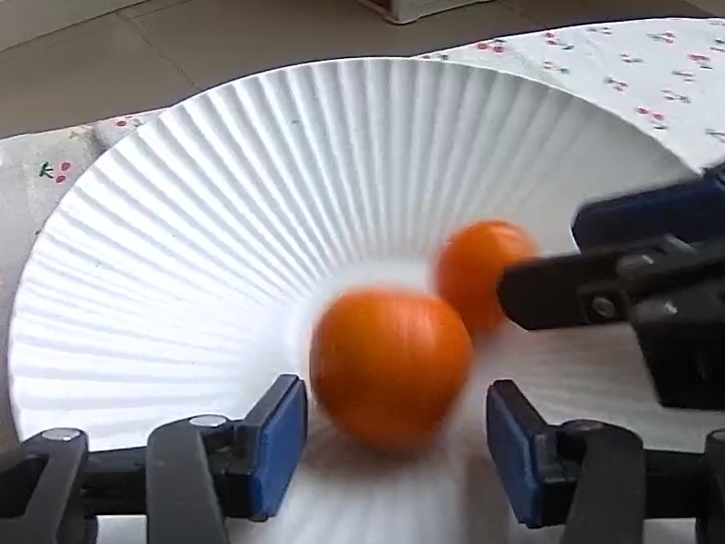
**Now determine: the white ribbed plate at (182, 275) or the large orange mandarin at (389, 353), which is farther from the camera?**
the white ribbed plate

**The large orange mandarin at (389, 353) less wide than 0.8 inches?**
no

